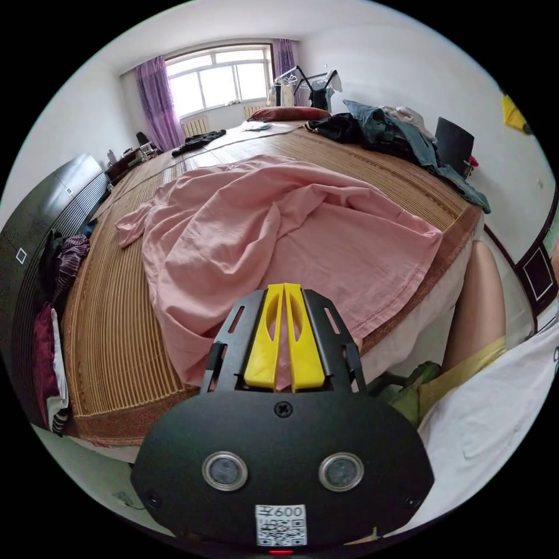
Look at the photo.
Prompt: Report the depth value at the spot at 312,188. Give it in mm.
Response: roughly 360 millimeters

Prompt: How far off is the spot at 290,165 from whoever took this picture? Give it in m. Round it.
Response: roughly 0.37 meters

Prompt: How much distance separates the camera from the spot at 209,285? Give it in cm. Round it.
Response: roughly 27 centimeters

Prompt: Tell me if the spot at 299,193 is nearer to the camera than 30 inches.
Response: yes

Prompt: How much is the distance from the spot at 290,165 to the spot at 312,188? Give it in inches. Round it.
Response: roughly 4 inches

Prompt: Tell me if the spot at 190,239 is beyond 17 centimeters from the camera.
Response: yes

